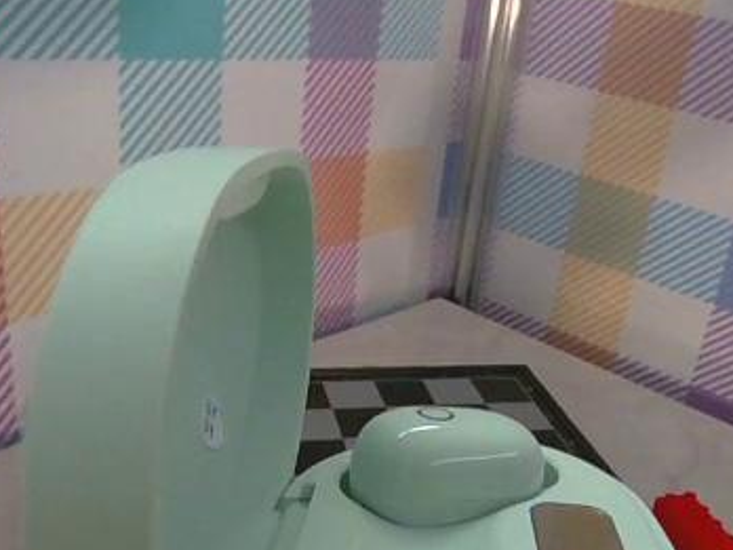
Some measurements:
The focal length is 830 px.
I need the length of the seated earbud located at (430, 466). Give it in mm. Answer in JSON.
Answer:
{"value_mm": 20}
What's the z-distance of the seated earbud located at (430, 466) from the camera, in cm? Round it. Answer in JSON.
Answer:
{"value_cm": 8}
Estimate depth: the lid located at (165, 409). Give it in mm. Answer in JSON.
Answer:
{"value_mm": 51}
